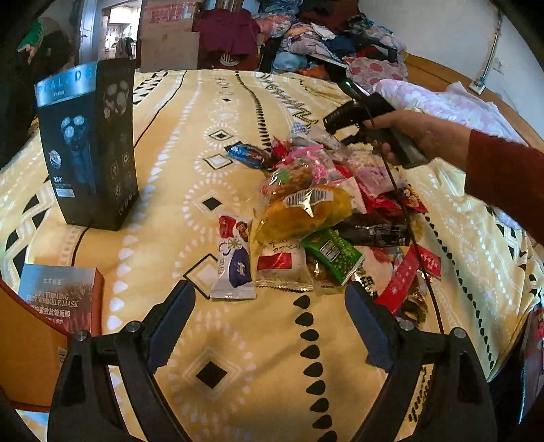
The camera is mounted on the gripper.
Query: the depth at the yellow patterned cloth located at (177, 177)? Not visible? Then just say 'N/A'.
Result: The yellow patterned cloth located at (177, 177) sits about 272 mm away.
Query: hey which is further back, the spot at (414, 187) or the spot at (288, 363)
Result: That would be the spot at (414, 187).
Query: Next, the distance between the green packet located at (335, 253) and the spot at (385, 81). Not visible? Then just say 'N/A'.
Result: Somewhere around 896 mm.
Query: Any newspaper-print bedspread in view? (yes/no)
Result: No
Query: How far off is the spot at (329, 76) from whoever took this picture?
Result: Maybe 1101 mm.
